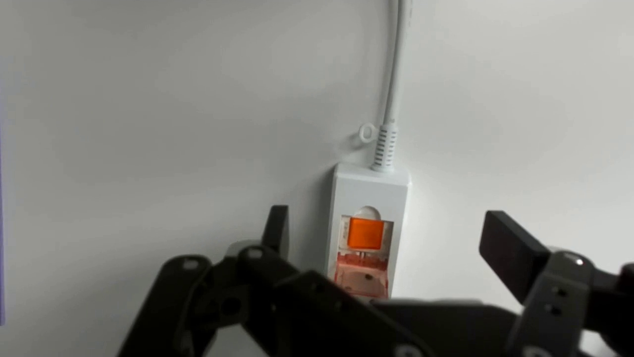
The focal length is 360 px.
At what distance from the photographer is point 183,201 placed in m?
0.284

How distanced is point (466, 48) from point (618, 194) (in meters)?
0.140

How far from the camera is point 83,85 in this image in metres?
0.269

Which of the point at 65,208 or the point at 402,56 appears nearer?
the point at 402,56

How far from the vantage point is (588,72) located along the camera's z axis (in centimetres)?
22.3

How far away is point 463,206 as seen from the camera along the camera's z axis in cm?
25.6

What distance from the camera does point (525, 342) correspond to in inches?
2.85

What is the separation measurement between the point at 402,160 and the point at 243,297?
16.7 cm

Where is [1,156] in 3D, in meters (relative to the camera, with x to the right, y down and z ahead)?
(-0.258, -0.019, 0.296)

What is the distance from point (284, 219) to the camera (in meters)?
0.142

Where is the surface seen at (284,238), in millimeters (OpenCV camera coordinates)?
(-13, 22, 139)

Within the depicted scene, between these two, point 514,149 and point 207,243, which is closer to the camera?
point 514,149

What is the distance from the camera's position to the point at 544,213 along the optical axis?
0.250 meters

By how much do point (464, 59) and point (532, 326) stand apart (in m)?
0.192

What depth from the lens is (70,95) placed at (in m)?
0.273

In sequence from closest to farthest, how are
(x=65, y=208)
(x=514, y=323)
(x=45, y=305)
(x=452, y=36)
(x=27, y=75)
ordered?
1. (x=514, y=323)
2. (x=452, y=36)
3. (x=27, y=75)
4. (x=65, y=208)
5. (x=45, y=305)

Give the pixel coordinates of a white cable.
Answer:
[396, 74]

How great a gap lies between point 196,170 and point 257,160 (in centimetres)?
4.9

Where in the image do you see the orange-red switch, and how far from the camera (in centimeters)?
[366,233], 23.5 centimeters
